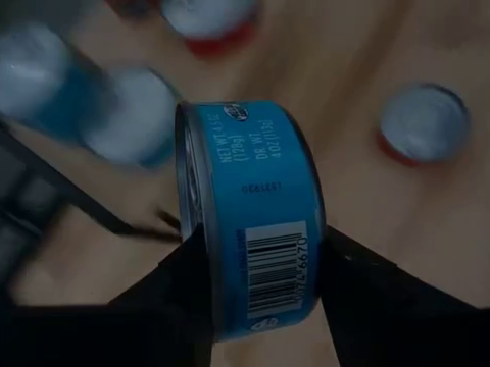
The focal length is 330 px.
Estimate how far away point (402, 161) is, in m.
0.362
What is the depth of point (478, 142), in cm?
35.0
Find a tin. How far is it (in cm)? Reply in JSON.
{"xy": [425, 116], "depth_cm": 34.0}
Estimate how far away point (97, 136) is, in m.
0.289
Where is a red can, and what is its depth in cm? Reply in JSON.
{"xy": [213, 23], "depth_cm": 28.8}
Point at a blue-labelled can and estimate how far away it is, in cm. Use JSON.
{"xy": [250, 192], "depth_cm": 8.8}
